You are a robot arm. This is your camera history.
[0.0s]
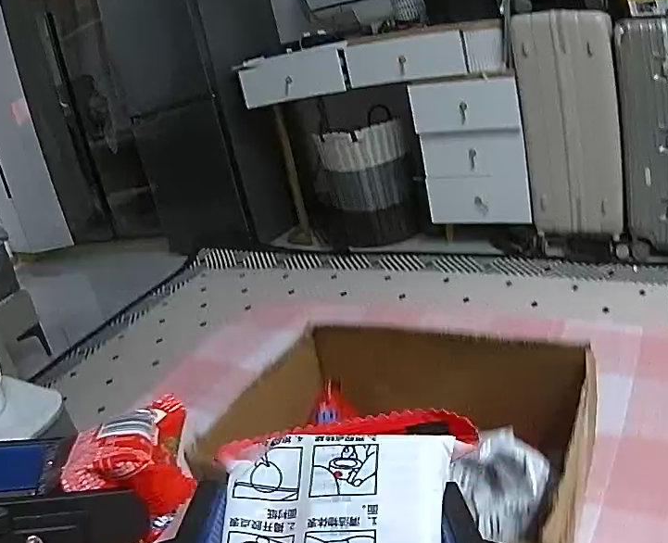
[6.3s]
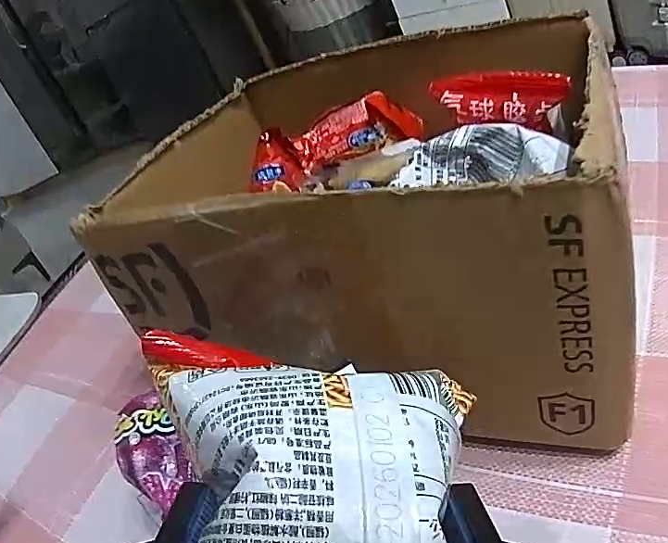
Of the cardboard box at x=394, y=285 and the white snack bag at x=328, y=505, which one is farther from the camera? cardboard box
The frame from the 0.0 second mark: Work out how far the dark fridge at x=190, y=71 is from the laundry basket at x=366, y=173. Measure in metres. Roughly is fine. 1.0
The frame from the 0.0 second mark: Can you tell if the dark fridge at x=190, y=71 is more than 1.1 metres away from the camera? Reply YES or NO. YES.
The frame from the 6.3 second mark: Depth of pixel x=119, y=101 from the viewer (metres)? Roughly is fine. 2.9
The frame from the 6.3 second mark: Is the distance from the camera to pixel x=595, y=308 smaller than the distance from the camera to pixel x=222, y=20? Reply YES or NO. YES.
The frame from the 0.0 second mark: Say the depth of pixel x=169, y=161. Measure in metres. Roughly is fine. 2.8
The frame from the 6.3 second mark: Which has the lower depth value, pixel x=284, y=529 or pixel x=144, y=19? pixel x=284, y=529
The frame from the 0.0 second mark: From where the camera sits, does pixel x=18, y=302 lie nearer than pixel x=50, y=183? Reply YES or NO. YES.
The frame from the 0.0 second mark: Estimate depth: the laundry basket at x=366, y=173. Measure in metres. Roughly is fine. 2.3
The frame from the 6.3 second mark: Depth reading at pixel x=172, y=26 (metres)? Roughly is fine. 2.3
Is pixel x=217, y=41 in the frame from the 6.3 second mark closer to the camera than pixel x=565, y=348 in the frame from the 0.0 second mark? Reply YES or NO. NO.
